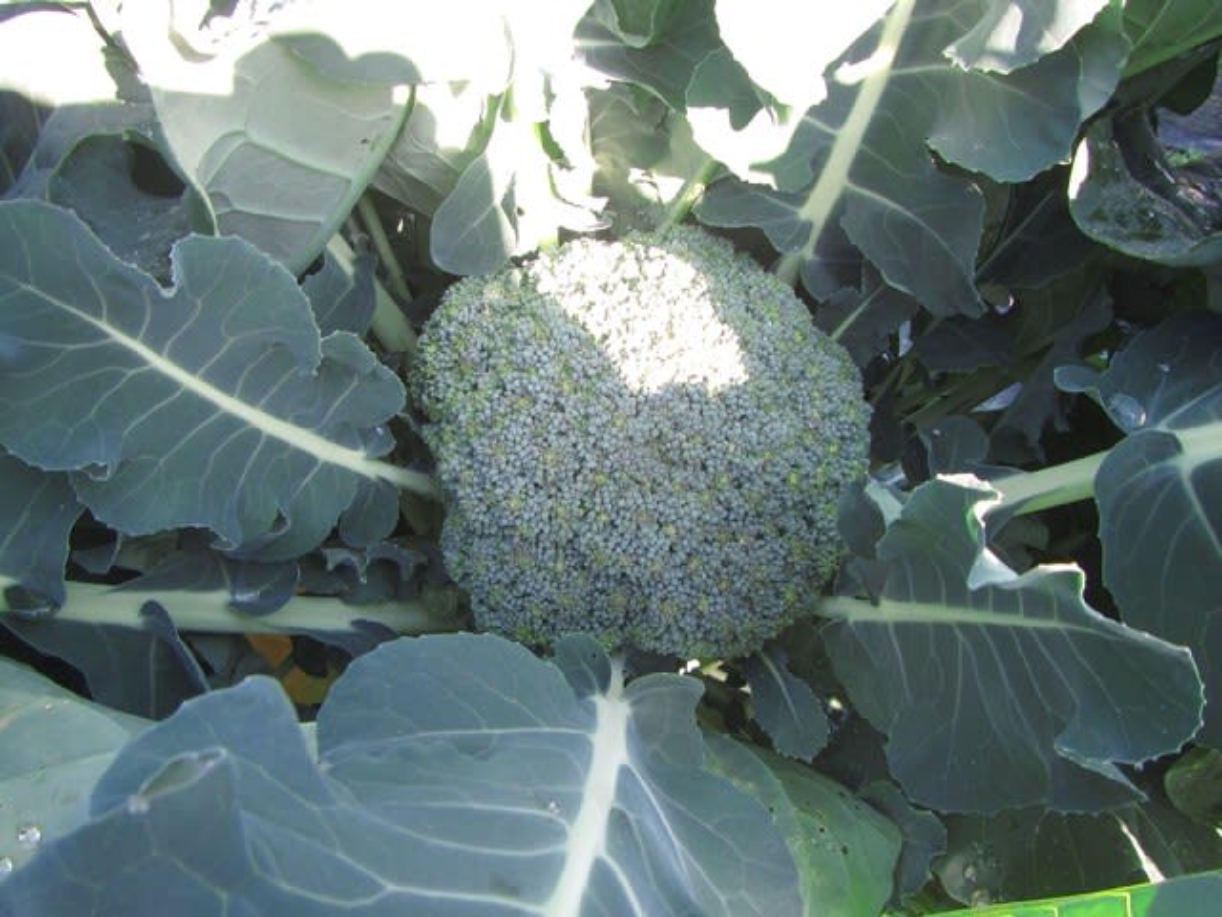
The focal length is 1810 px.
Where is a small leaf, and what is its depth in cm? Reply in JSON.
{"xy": [785, 705], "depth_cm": 61.8}
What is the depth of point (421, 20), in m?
0.571
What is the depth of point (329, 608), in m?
0.637
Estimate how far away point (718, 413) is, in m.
0.616
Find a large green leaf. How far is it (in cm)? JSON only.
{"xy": [1001, 671], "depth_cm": 56.2}
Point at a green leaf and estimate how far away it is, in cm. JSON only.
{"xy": [1167, 490], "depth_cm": 58.8}
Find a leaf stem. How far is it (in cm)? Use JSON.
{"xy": [384, 306], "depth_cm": 65.7}
